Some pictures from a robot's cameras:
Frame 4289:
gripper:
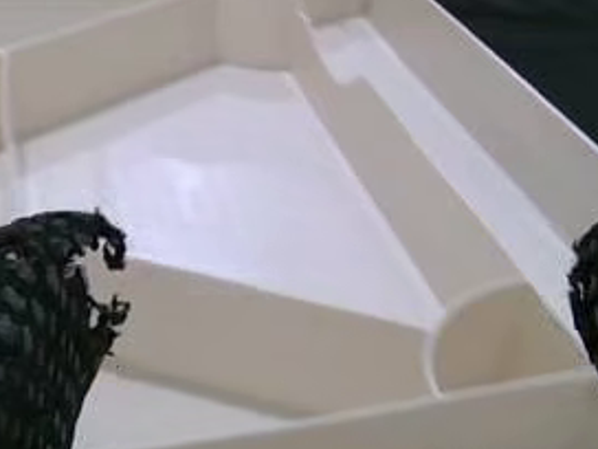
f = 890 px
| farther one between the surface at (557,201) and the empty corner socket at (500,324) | surface at (557,201) |
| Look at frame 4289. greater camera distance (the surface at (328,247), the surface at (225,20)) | surface at (225,20) |
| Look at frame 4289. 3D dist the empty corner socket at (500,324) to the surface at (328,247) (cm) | 7.0 |
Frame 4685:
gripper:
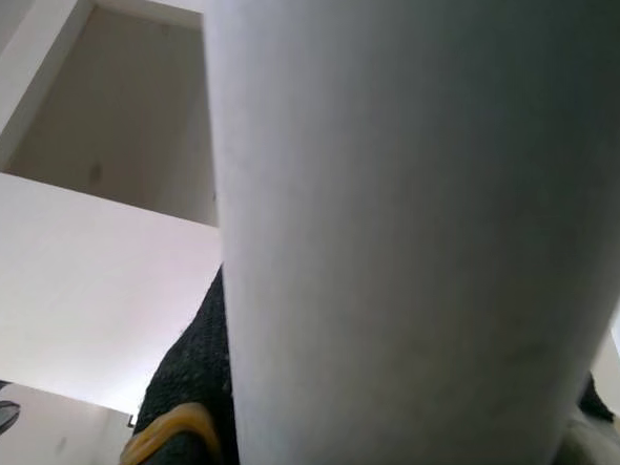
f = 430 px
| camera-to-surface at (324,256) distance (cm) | 5.0 |
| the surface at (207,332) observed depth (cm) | 6.8 |
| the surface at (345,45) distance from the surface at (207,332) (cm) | 4.7 |
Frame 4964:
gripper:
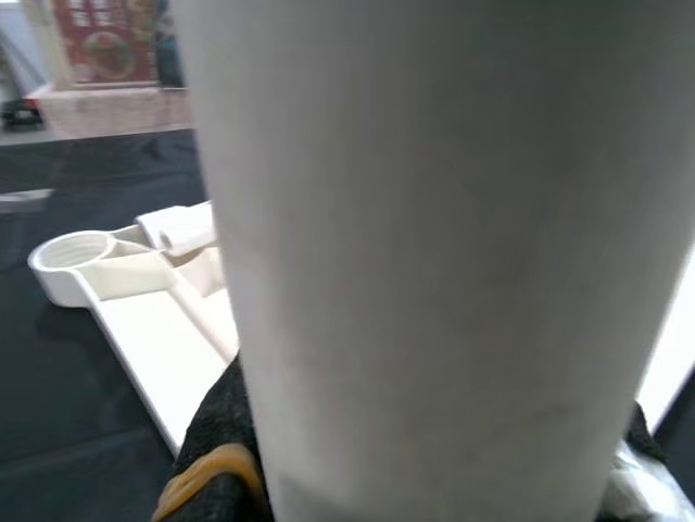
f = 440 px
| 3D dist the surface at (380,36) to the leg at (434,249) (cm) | 2.0 |
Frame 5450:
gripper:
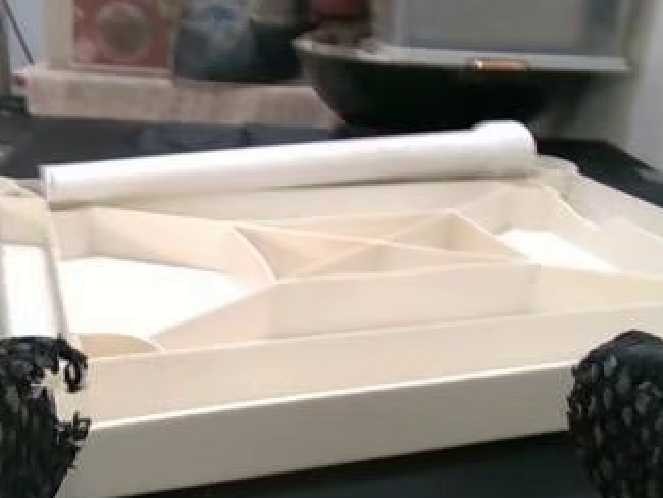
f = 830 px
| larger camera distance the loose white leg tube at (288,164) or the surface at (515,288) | loose white leg tube at (288,164) |
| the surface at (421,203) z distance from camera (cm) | 64.5 |
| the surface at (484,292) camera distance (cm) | 48.9 |
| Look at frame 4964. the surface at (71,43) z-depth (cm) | 89.1 |
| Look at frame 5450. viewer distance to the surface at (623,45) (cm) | 95.7 |
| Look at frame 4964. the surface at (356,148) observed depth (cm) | 4.2 |
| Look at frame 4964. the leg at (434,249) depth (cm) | 4.5 |
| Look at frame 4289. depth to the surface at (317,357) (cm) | 19.2 |
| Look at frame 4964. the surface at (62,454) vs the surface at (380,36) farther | surface at (62,454) |
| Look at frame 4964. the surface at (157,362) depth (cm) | 25.0 |
